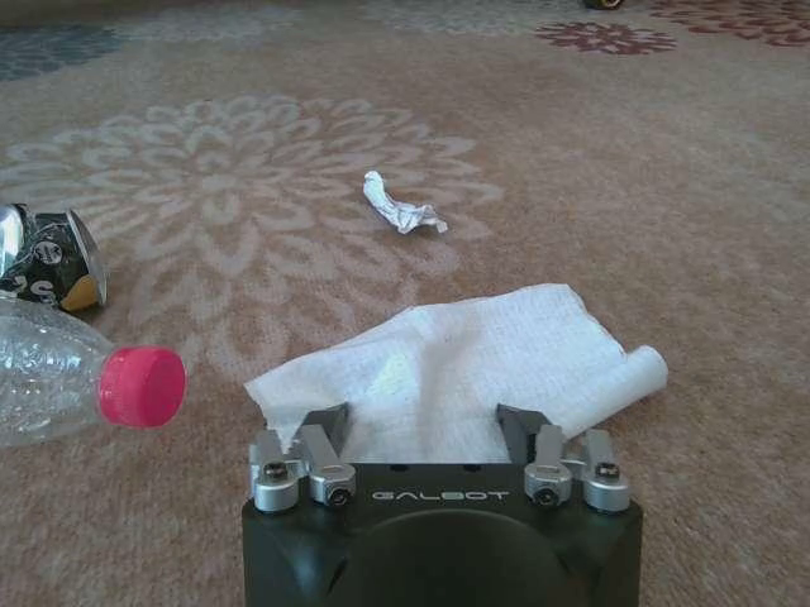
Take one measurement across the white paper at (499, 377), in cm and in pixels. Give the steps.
Actual span ≈ 18.1 cm
Edge pixels: (267, 418), (653, 350)
Apparent span = √((653 - 267)² + (418 - 350)²) = 392 px
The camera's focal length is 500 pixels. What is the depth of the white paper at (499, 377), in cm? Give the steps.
Distance = focal length × actual span / apparent span = 500 × 18.1 / 392 = 23.1 cm
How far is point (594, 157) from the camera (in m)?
0.432
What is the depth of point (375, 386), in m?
0.222
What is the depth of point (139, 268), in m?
0.313
